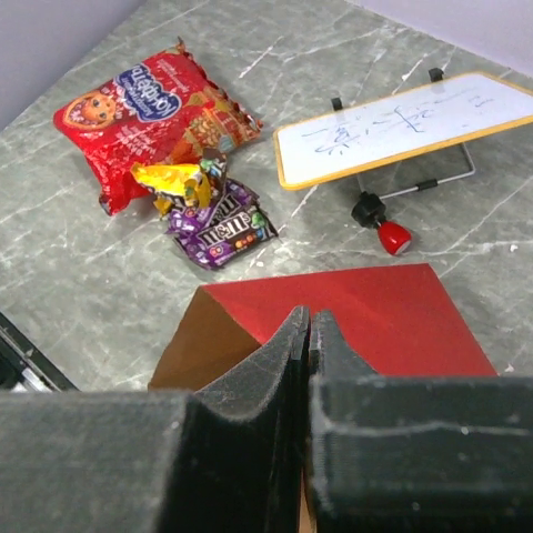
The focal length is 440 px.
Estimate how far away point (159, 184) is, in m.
0.529
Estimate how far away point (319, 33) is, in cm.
70.4
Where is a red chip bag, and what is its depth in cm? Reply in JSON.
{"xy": [160, 111], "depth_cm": 59.0}
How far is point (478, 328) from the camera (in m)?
0.501
